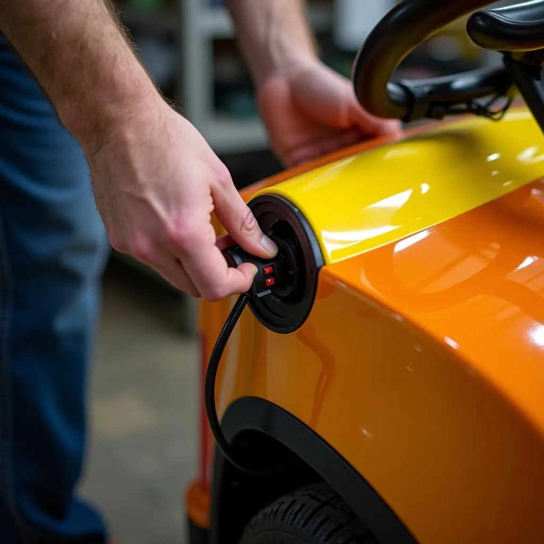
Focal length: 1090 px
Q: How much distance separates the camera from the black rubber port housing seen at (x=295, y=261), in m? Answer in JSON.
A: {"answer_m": 0.804}
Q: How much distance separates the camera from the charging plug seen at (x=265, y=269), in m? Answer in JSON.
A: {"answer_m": 0.802}
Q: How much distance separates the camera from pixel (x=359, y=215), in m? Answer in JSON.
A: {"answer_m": 0.809}
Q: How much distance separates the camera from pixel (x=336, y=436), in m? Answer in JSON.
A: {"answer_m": 0.786}
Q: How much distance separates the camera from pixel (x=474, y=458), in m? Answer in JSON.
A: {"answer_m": 0.713}
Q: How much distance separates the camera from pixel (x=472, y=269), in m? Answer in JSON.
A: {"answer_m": 0.771}
